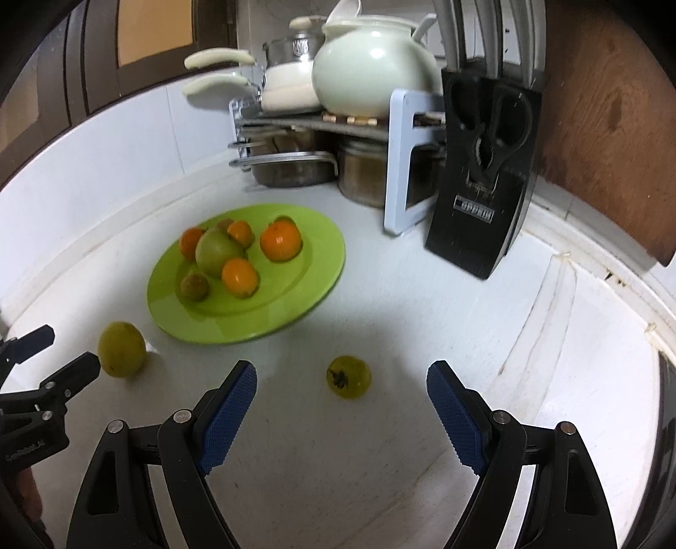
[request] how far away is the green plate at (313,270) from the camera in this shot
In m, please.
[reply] Close to 0.243 meters.
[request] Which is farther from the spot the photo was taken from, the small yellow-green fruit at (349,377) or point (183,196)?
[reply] Point (183,196).
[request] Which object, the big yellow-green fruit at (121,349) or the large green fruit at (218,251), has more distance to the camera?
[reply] The large green fruit lies farther out.
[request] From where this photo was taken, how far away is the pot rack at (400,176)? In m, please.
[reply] 0.234 meters.
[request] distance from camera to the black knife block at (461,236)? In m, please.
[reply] 0.241 meters.
